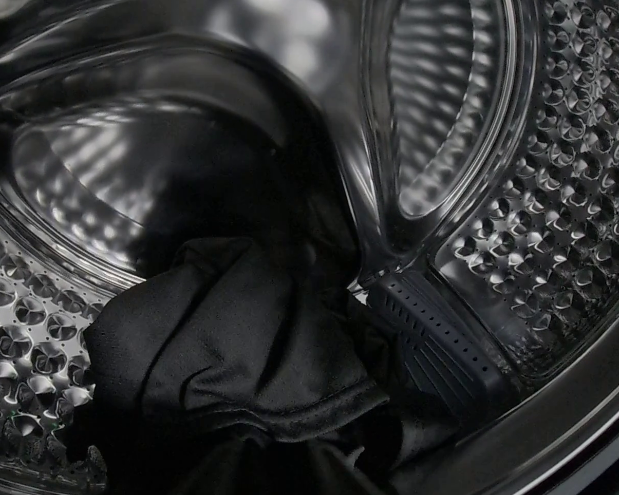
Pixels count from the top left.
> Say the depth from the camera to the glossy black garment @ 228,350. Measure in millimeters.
I'd say 101 millimeters.
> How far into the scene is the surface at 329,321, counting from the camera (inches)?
5.2 inches or so.
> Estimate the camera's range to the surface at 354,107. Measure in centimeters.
Maybe 18.4 centimeters.
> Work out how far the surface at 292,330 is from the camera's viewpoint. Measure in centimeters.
Depth: 12.0 centimeters.
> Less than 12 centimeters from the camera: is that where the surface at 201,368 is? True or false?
True.
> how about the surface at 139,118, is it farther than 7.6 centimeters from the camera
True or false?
True.
